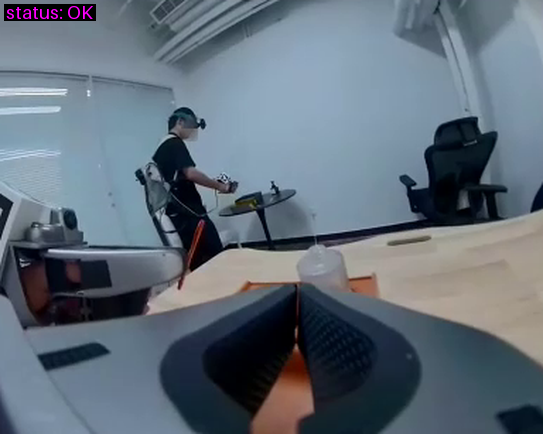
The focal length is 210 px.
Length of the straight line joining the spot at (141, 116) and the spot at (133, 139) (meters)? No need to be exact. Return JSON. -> {"estimate_m": 0.3}
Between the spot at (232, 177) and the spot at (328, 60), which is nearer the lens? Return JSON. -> {"estimate": "spot at (328, 60)"}
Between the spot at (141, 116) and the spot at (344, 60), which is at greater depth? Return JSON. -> {"estimate": "spot at (141, 116)"}
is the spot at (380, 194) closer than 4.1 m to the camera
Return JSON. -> {"estimate": true}
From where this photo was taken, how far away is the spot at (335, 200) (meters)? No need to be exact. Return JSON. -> {"estimate_m": 2.2}
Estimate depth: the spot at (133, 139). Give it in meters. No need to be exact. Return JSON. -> {"estimate_m": 2.0}
